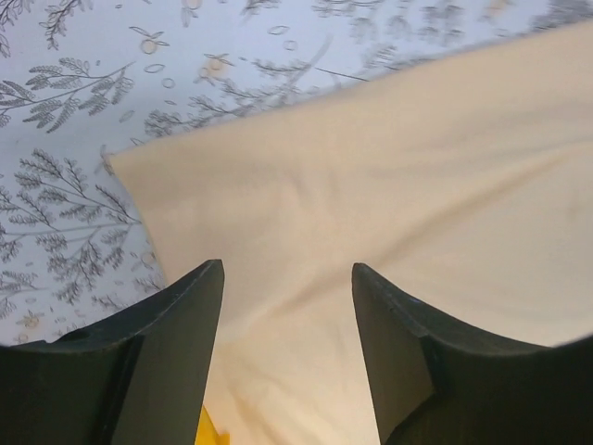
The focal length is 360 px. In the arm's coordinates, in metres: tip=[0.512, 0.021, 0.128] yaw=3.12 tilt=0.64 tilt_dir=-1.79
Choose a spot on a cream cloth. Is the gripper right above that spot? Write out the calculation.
Cream cloth: pixel (417, 167)
Spot straight below the gripper: (265, 214)
Offset right in the image: about 0.107 m
Offset up in the image: about 0.032 m
Image right, in the arm's axes = (cos(yaw), sin(yaw)) = (cos(3.12), sin(3.12)) = (-1.000, 0.022)
Image up, in the arm's axes = (-sin(yaw), cos(yaw)) = (-0.022, -1.000)
Move = offset right * image right + offset up * image up = 0.107 * (-1.000, 0.022) + 0.032 * (-0.022, -1.000) = (-0.108, -0.030) m
Target = tip + move = (0.512, 0.021) + (-0.108, -0.030) = (0.404, -0.009) m
Distance to move = sqrt((-0.108)^2 + (-0.030)^2) = 0.112 m
Lined up (within 0.02 m)? 0.112 >= 0.02, so no
